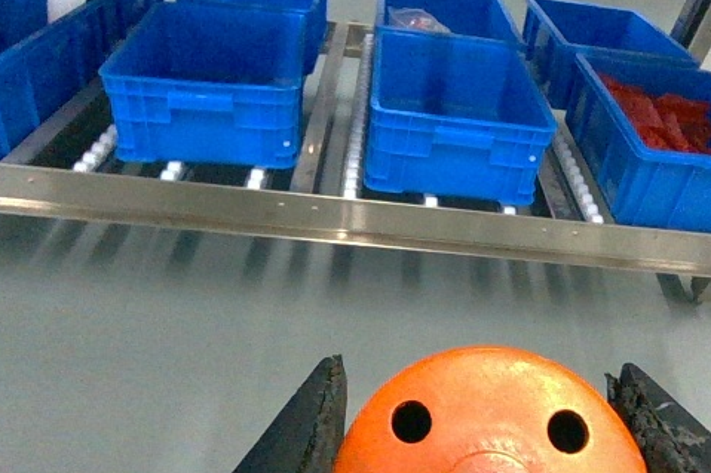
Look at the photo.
To reach the crate near (486, 101) from the image centre, should the gripper move towards or away from the image's left edge?
Away from
Which side edge of the frame is the crate near (486, 101) farthest from: left or right?
Left
